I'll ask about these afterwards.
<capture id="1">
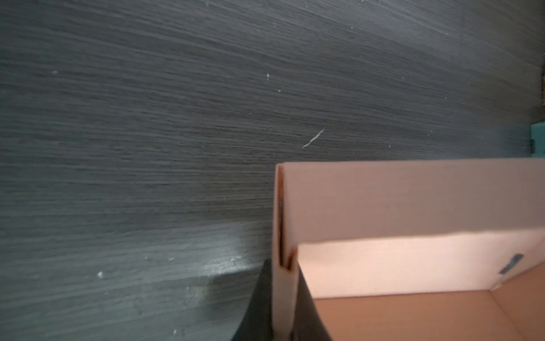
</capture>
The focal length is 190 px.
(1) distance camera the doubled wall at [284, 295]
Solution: 68 mm
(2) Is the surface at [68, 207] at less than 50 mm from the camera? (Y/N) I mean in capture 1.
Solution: N
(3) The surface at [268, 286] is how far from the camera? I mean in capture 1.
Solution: 72 mm
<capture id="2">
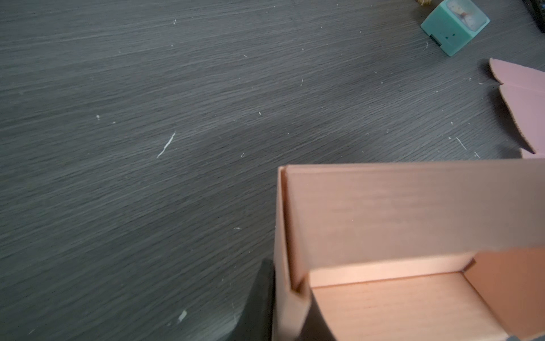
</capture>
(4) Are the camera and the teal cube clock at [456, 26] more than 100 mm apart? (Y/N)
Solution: Y
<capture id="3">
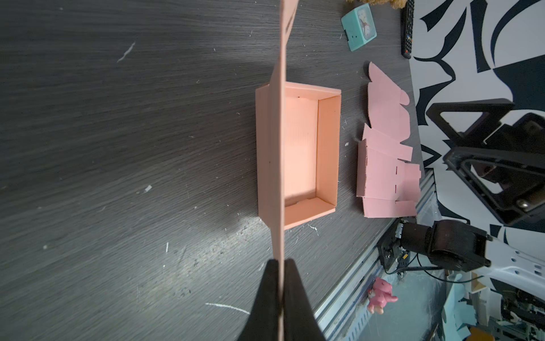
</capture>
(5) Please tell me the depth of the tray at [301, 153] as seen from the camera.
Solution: 269 mm
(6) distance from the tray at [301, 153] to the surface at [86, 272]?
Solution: 239 mm
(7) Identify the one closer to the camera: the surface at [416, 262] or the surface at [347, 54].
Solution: The surface at [347, 54]
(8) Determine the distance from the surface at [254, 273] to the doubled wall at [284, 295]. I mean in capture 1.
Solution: 85 mm
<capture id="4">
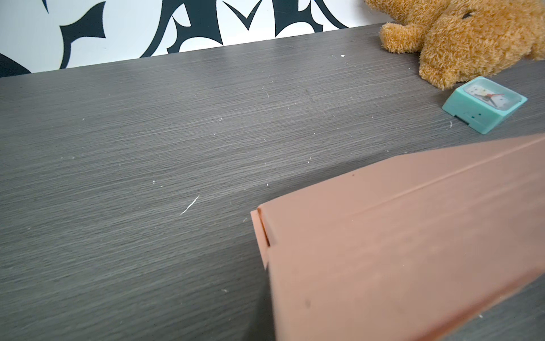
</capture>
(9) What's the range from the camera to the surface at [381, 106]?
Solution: 282 mm
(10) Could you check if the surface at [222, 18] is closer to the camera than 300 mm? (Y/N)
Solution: N
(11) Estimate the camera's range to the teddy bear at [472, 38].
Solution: 262 mm
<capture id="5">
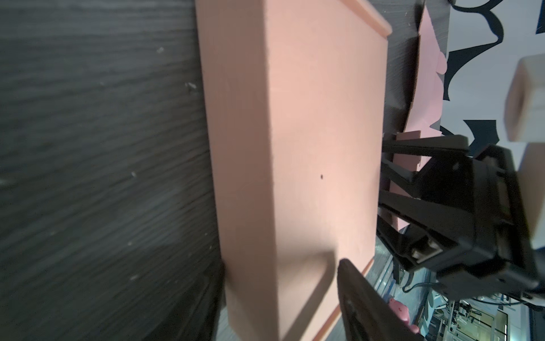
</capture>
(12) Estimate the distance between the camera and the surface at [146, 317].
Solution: 82 mm
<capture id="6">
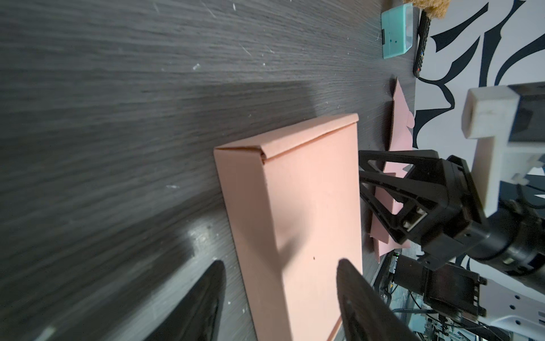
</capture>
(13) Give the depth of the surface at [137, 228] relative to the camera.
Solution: 84 mm
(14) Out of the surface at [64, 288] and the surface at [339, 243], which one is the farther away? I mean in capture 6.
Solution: The surface at [339, 243]
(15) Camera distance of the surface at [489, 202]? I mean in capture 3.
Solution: 179 mm
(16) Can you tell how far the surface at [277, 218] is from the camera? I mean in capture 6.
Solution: 91 mm
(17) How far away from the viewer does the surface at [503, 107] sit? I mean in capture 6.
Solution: 126 mm
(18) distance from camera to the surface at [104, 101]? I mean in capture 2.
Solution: 156 mm
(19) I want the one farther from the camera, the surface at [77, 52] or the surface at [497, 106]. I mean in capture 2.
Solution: The surface at [497, 106]
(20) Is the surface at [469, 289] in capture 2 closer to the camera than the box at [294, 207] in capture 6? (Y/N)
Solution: N
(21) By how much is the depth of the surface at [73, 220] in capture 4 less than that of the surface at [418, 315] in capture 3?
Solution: 353 mm
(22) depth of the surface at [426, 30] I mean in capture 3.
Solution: 558 mm
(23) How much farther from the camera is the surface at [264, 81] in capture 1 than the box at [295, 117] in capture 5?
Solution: 70 mm
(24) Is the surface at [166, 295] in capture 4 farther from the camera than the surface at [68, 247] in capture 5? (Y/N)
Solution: Y
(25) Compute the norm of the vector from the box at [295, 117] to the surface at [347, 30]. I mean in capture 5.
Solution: 51 mm
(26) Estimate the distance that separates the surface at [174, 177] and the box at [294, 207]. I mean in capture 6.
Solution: 62 mm
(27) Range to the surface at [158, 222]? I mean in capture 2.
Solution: 140 mm
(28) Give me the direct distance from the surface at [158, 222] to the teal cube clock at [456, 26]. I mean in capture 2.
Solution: 389 mm
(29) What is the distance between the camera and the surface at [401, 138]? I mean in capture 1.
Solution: 187 mm
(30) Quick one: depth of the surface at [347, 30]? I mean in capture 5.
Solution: 86 mm
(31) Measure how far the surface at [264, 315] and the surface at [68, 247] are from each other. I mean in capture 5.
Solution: 73 mm
